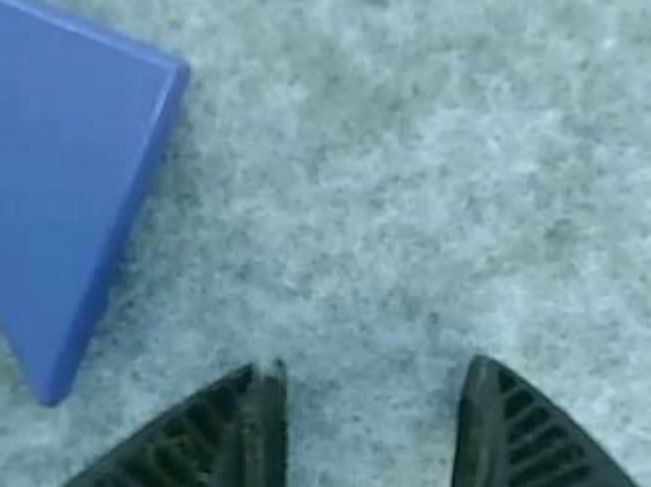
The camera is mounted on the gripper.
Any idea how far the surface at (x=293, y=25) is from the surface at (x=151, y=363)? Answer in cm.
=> Approx. 4.8cm
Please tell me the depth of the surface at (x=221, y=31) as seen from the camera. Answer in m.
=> Approx. 0.114m
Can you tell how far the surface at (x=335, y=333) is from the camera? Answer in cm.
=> Approx. 11.9cm
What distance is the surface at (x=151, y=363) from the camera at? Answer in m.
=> Approx. 0.120m
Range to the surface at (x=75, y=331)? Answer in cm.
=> Approx. 11.1cm
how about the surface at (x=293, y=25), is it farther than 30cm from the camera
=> No
